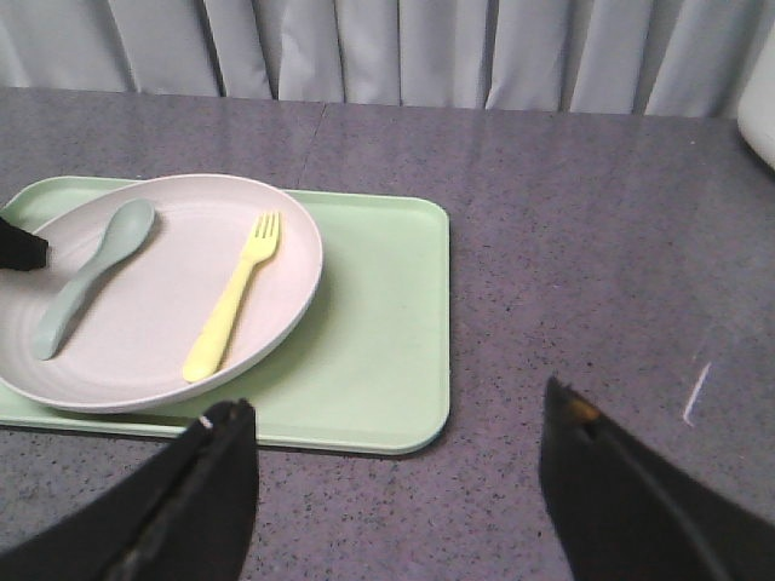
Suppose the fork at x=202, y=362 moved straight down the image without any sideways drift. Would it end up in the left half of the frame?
yes
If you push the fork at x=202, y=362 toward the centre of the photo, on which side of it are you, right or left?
left
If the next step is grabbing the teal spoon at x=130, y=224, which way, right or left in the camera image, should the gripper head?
left
